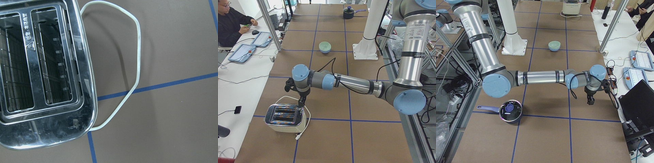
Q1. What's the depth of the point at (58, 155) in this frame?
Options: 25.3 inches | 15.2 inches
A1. 15.2 inches

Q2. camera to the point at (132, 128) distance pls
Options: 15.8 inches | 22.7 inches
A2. 15.8 inches

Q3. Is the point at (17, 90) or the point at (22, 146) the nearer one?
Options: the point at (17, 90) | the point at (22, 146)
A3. the point at (22, 146)

